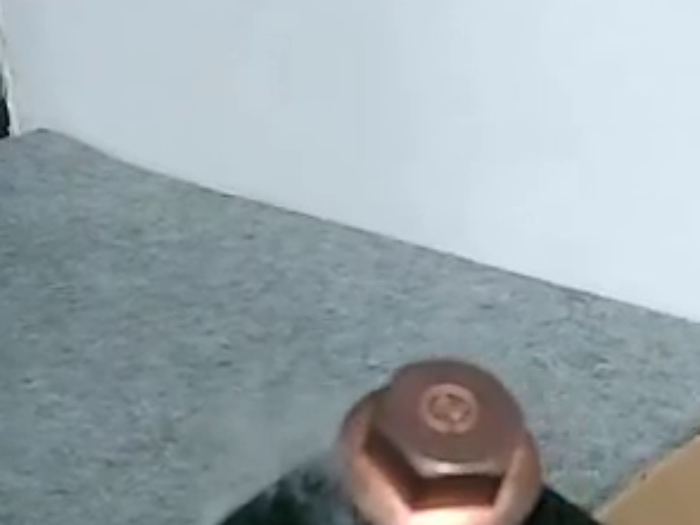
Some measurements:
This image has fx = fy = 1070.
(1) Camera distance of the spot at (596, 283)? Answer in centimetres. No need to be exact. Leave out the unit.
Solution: 65
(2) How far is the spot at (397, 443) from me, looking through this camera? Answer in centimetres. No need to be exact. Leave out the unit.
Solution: 11
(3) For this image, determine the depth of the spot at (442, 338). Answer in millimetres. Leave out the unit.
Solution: 605
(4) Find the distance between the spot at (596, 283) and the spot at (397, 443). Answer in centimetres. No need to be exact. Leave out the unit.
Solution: 56
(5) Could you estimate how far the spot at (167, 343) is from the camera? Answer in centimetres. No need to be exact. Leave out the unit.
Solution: 60
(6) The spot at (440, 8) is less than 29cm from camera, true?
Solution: no
